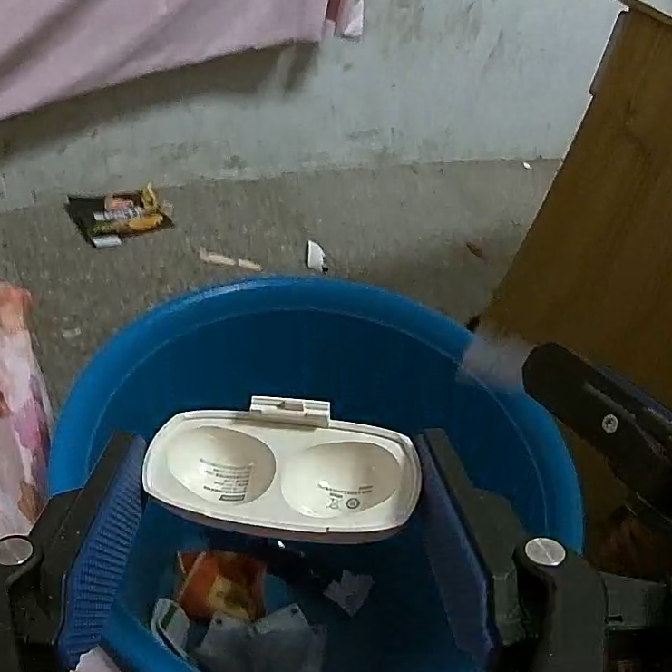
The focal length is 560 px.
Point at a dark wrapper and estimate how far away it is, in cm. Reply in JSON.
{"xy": [119, 216], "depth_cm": 113.9}
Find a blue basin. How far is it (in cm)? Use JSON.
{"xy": [316, 325], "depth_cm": 35.6}
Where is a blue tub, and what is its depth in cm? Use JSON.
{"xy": [534, 443], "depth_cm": 28.1}
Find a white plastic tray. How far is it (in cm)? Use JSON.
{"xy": [282, 483], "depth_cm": 11.1}
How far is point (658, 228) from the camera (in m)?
0.57
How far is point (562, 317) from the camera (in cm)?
72.8
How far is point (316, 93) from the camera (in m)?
1.29
